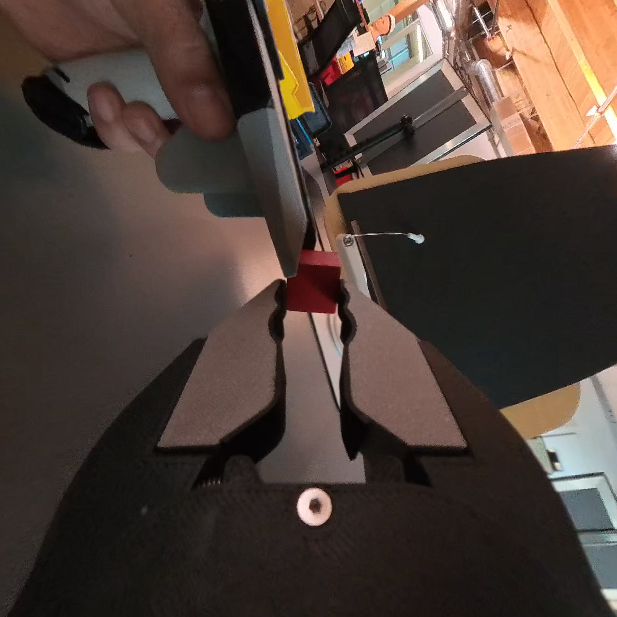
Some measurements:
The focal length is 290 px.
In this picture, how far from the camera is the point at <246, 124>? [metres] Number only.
0.107
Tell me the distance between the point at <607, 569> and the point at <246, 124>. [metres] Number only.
1.015
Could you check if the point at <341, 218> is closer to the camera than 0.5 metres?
yes
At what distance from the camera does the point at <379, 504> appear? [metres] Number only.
0.050
